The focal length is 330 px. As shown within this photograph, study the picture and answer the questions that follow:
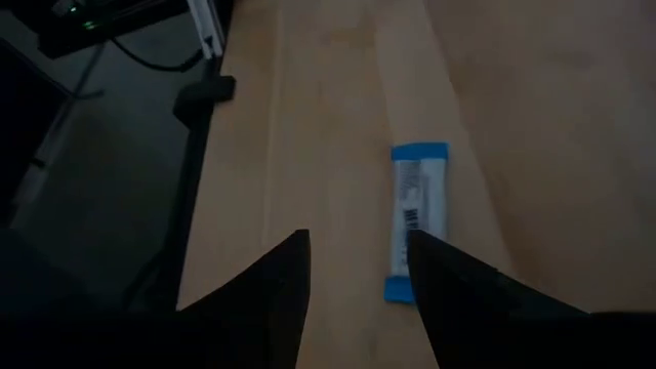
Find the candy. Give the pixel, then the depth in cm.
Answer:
[420, 214], 17.6 cm

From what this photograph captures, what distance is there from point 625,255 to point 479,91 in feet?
0.398

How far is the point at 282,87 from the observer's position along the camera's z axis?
27.7 centimetres

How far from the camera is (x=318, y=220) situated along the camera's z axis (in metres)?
0.204

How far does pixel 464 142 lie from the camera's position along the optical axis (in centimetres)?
20.1

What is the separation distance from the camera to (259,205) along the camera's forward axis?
0.732ft

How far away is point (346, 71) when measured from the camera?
264 mm

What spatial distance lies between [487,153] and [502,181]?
20 mm

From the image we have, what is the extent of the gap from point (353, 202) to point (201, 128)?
157 millimetres

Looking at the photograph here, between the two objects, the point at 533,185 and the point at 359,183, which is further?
the point at 359,183

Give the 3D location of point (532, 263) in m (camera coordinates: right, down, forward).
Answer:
(0.097, 0.037, 0.159)

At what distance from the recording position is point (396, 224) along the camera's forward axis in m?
0.180

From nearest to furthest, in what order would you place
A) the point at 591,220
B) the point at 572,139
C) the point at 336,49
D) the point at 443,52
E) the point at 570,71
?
1. the point at 591,220
2. the point at 572,139
3. the point at 570,71
4. the point at 443,52
5. the point at 336,49

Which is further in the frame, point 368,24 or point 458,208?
point 368,24

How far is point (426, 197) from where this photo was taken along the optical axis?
0.590 feet

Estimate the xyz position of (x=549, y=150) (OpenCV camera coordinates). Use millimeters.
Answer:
(122, -20, 184)

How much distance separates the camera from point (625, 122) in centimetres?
17.9

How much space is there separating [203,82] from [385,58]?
165 millimetres
